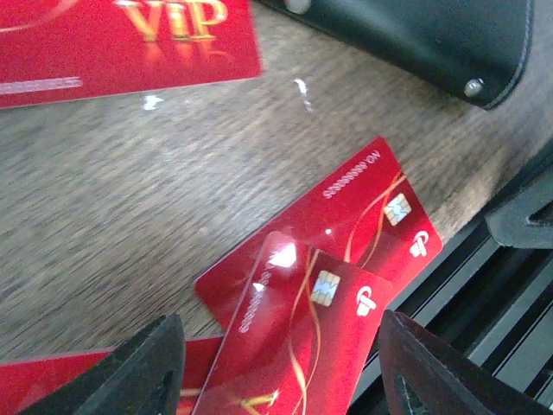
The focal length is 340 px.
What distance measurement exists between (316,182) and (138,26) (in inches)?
2.78

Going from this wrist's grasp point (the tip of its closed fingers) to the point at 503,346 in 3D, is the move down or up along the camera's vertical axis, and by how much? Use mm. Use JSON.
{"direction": "down", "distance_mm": 26}

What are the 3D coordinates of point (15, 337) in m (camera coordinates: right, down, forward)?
(-0.068, 0.033, 0.086)

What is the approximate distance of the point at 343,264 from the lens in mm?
119

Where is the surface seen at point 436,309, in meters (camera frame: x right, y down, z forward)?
(0.069, 0.044, 0.149)

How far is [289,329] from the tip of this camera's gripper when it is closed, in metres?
0.018

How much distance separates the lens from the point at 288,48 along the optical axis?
4.36 inches

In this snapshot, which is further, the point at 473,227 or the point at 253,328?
the point at 473,227

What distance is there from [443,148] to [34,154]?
5.47 inches

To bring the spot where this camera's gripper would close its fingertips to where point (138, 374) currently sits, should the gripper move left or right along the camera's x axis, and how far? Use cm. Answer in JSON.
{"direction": "left", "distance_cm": 2.9}

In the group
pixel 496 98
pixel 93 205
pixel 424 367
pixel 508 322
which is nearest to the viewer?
pixel 424 367

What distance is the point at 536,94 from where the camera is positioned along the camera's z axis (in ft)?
0.507

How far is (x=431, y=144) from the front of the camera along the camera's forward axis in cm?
13.3

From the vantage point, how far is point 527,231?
5.48 inches

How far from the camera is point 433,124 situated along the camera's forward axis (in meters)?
0.133

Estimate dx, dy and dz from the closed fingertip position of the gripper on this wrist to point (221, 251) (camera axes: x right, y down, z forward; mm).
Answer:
(-19, -22, 10)

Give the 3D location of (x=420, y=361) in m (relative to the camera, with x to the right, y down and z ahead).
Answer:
(0.029, 0.031, 0.069)

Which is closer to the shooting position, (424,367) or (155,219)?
(424,367)

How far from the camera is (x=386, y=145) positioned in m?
0.125

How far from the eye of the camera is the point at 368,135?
0.403 feet

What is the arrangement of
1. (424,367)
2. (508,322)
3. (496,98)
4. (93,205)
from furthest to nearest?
1. (508,322)
2. (496,98)
3. (93,205)
4. (424,367)

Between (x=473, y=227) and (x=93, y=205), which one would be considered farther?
(x=473, y=227)

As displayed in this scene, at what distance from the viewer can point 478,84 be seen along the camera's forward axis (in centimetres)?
12.3

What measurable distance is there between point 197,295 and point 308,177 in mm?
52

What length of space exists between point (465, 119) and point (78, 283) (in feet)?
0.498

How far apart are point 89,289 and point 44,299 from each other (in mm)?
11

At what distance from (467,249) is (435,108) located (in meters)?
0.067
